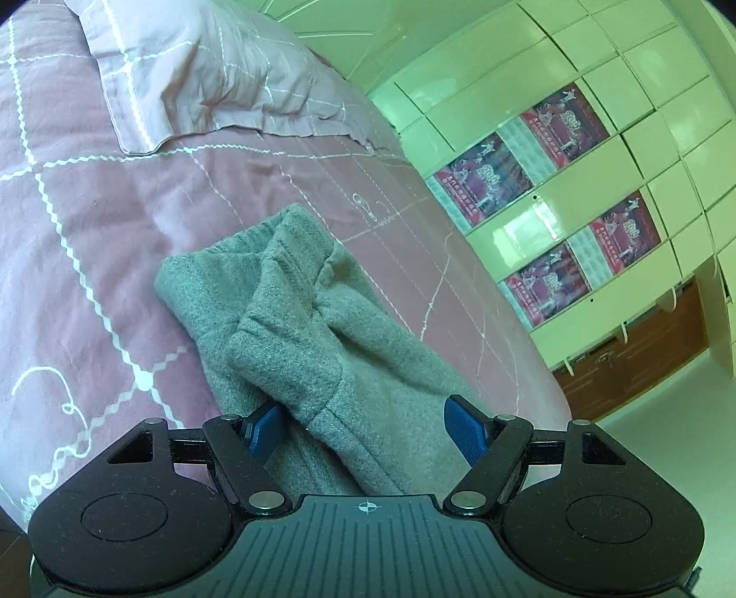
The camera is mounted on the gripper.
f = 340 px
Q: Depth of the point at (290, 86) from the viewer?
A: 18.0 inches
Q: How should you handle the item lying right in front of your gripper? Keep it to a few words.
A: Pinch a fabric fold, lift gently.
Q: The pillow at pixel (206, 68) vs the pink quilted bedspread at pixel (92, 220): how much deeper into the scene is the first?
A: 4.1 inches
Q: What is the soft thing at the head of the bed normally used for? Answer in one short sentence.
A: It is a pillow, used to support the head while resting or sleeping.
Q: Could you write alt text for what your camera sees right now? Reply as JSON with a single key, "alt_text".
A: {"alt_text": "A gripper in front of a crumpled grey fabric garment on a pink quilted bed, with pale cabinets in the background."}
Q: is the point at (445, 321) closer than 50 inches to the camera
A: Yes
